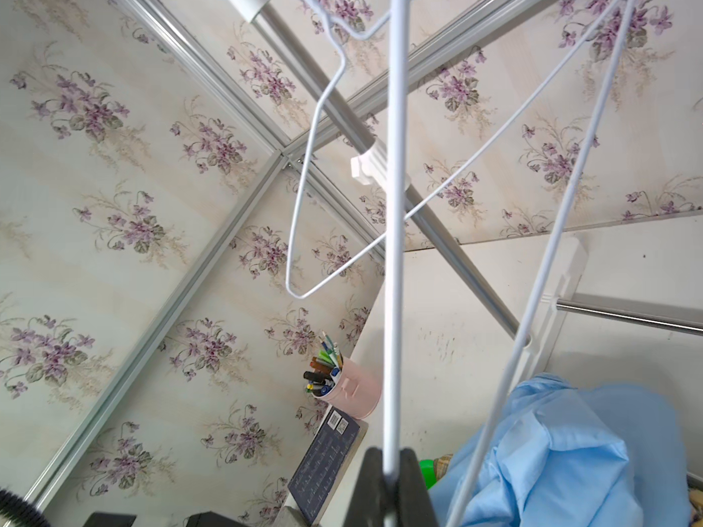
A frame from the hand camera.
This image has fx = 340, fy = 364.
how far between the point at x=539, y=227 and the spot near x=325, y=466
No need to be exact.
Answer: 0.64 metres
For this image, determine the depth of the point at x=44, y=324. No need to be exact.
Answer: 0.59 metres
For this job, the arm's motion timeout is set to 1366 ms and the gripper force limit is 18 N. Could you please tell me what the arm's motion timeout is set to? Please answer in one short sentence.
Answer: The arm's motion timeout is set to 1366 ms.
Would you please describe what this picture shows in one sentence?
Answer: A tilted view shows a white wire hanger and metal rails in front of floral wallpaper, with a white surface holding a pink cup of pens, a dark flat item with writing on it, and light blue fabric.
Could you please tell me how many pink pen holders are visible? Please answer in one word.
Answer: One
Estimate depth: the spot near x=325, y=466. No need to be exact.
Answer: 0.68 metres
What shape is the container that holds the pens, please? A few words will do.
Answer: Round, like a cylindrical cup
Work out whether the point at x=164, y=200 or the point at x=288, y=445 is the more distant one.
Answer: the point at x=288, y=445
